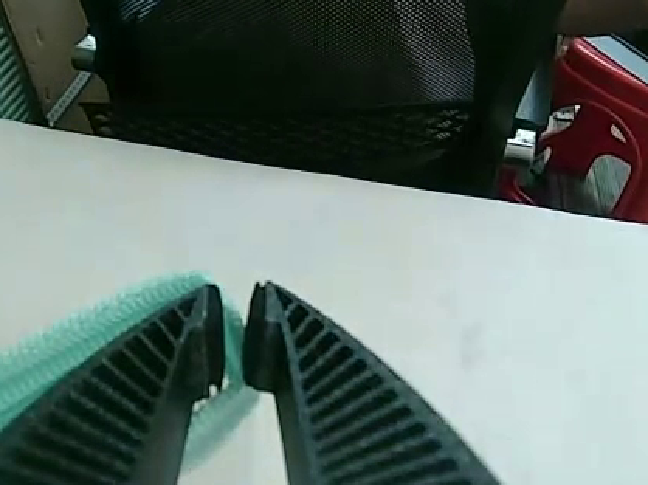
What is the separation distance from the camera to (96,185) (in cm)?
41.4

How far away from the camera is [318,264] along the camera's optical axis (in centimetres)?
38.8

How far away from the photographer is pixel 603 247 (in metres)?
0.406

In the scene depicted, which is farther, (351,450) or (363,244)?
(363,244)

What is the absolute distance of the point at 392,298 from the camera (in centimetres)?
37.8

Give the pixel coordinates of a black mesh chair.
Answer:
(310,3)

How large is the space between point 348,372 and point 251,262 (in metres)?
0.275

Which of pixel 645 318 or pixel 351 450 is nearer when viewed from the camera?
pixel 351 450

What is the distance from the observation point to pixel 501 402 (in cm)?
34.6

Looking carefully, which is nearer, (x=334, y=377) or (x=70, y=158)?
(x=334, y=377)

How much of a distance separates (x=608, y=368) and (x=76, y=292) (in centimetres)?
27.6

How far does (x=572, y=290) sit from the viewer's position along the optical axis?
38.7 centimetres

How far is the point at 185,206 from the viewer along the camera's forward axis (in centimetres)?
40.7

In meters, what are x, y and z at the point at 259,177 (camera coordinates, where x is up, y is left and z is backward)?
(0.040, 0.039, -0.424)

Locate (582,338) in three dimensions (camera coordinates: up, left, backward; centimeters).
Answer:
(-4.9, -13.2, -37.0)

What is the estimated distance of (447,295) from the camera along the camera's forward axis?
15.00 inches

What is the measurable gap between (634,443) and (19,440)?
0.314 m
